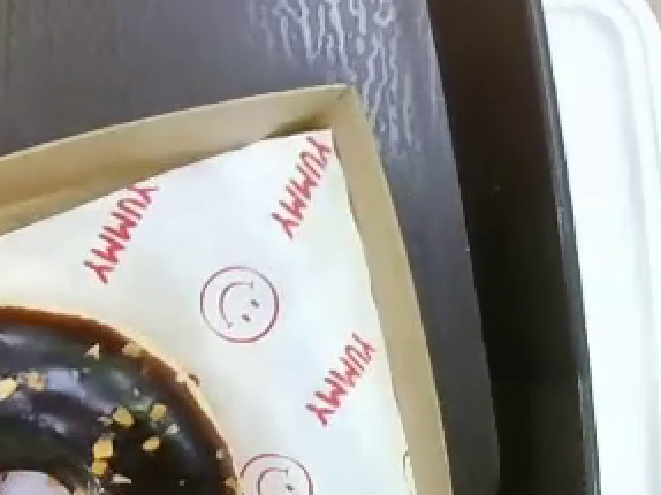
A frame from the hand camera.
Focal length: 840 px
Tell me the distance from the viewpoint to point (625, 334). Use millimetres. approximately 417 millimetres
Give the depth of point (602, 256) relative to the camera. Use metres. approximately 0.410 metres
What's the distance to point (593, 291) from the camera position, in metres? approximately 0.414 metres
